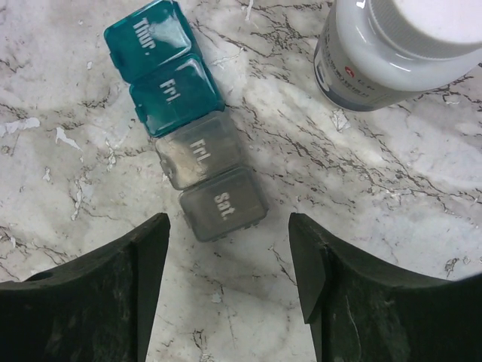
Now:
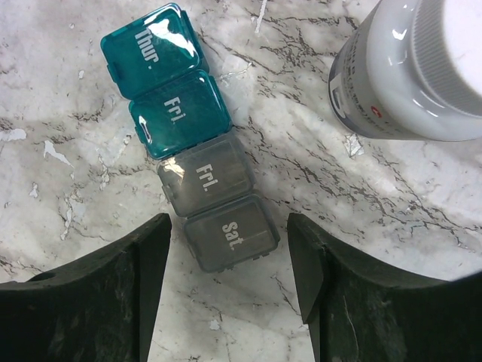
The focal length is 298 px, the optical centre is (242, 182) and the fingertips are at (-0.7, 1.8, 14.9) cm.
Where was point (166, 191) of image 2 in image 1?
[164, 166]
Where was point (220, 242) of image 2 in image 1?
[213, 212]
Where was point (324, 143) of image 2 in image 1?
[313, 119]
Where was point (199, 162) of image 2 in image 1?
[192, 138]
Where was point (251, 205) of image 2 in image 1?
[242, 176]
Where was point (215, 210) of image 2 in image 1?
[208, 182]
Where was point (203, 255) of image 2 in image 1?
[198, 225]
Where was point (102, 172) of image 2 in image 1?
[108, 154]
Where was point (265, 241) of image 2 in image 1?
[255, 210]
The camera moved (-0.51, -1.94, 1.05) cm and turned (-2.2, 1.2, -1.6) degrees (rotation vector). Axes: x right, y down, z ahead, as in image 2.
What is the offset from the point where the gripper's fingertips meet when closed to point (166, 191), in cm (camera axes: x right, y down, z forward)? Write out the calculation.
In image 1: (164, 166)
Lens distortion: small
Corrected for the turn = (164, 166) rotated by (2.2, -1.2, 1.6) degrees = (158, 152)
Disparity in y = 152 - 191 = -39 px
Pixels from centre = 152 - 182 = -30 px
Depth = (focal length * move down - pixels from centre * move ahead) / disparity = (298 * (-1.94) - (-30) * 1.05) / (-39) = (-578.12 - (-31.5)) / (-39) = -546.62 / (-39) = 14.0 cm
Right of the camera = (x - centre x) * depth / focal length = (166 - 242) * 14.0 / 298 = -3.6 cm
Down from the camera = (y - centre y) * depth / focal length = (191 - 182) * 14.0 / 298 = 0.4 cm
From the fingertips = (right, down, depth) - fingertips = (-3.6, 0.4, 14.0) - (-0.7, 1.8, 14.9) = (-2.9, -1.4, -0.9) cm
Between the fingers? maybe
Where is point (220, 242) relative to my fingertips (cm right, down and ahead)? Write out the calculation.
In image 1: (213, 212)
Lens distortion: small
Corrected for the turn = (213, 212) rotated by (2.2, -1.2, 1.6) degrees = (206, 200)
Disparity in y = 200 - 242 = -42 px
Pixels from centre = 200 - 182 = 18 px
Depth = (focal length * move down - pixels from centre * move ahead) / disparity = (298 * (-1.94) - 18 * 1.05) / (-42) = (-578.12 - 18.9) / (-42) = -597.02 / (-42) = 14.2 cm
Right of the camera = (x - centre x) * depth / focal length = (220 - 242) * 14.2 / 298 = -1.0 cm
Down from the camera = (y - centre y) * depth / focal length = (242 - 182) * 14.2 / 298 = 2.9 cm
From the fingertips = (right, down, depth) - fingertips = (-1.0, 2.9, 14.2) - (-0.7, 1.8, 14.9) = (-0.3, 1.1, -0.7) cm
Between the fingers? yes
